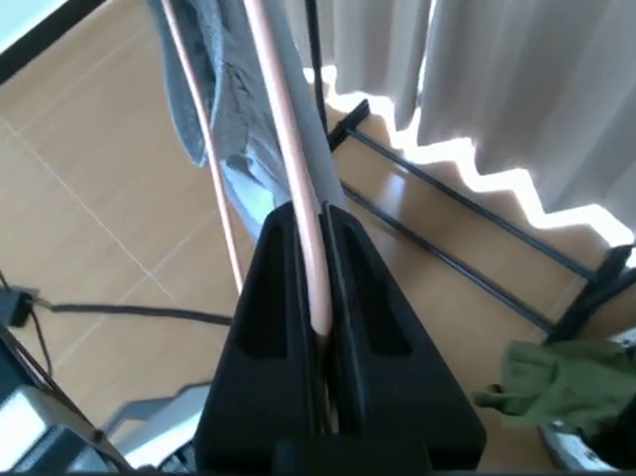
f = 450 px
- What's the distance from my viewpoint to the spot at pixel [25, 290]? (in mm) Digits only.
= 1216
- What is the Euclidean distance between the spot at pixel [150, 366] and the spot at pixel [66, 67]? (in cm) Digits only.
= 114.6
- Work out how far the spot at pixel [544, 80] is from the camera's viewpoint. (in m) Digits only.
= 0.860
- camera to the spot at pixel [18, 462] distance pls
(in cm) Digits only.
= 36.5
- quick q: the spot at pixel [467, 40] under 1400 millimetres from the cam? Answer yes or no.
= yes
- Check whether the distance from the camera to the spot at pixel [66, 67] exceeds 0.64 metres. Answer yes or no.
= yes
